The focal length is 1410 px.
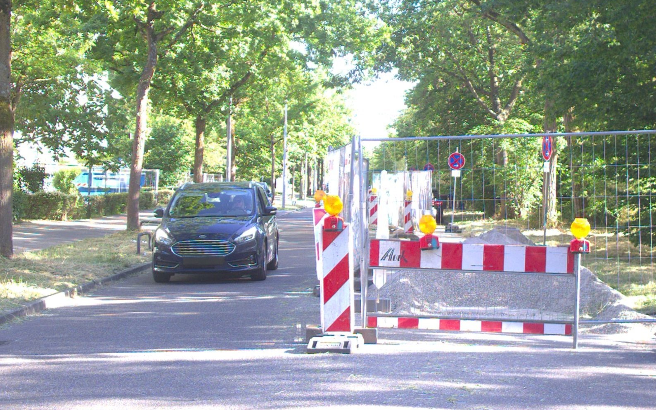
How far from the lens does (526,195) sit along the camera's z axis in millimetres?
52256

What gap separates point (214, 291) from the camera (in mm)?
21211

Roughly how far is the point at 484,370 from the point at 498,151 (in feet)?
152

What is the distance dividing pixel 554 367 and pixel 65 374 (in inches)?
165

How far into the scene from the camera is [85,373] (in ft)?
39.4

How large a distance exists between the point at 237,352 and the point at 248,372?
5.44 ft

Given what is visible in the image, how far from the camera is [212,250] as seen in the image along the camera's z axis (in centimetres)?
2314

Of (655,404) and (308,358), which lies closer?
(655,404)

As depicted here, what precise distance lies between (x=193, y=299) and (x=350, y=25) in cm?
2753

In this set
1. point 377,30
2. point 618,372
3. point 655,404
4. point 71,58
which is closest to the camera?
point 655,404

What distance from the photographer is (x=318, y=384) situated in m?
10.9

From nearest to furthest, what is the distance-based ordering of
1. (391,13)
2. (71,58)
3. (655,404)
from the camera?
(655,404) < (71,58) < (391,13)

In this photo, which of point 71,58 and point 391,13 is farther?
point 391,13

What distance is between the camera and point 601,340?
14.5m

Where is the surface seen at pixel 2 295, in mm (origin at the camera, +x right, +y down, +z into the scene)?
(-4207, 1160, 18344)

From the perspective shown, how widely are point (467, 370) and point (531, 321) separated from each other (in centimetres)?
473

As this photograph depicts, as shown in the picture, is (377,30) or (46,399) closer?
(46,399)

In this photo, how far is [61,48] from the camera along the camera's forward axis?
40402mm

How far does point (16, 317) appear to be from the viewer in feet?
54.7

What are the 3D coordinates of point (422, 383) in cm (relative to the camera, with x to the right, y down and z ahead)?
(73, 138, 1101)

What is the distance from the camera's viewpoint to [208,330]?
50.4 feet

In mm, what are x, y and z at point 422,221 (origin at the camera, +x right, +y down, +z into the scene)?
(2828, 501, 42337)

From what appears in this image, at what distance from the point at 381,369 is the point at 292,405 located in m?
2.02
